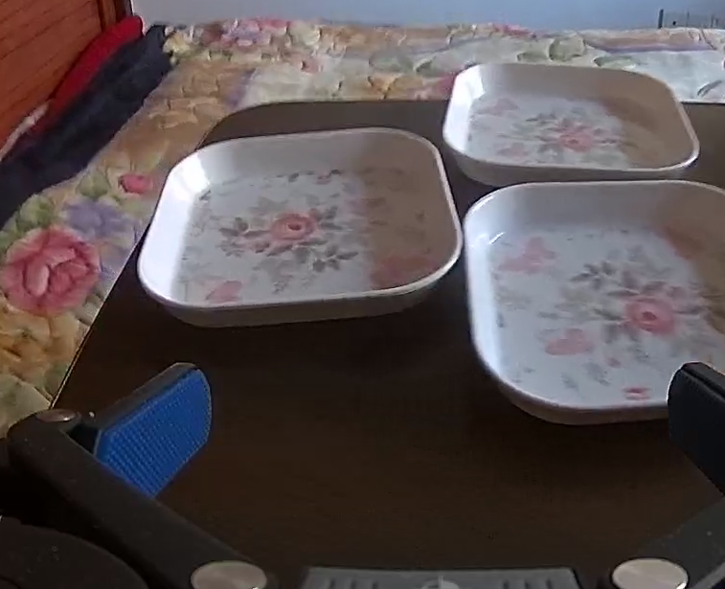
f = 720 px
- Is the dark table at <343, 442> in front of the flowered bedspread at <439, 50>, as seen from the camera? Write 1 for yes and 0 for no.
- 1
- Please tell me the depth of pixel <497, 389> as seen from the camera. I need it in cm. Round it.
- 27 centimeters
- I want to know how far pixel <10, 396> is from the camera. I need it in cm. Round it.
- 61 centimeters
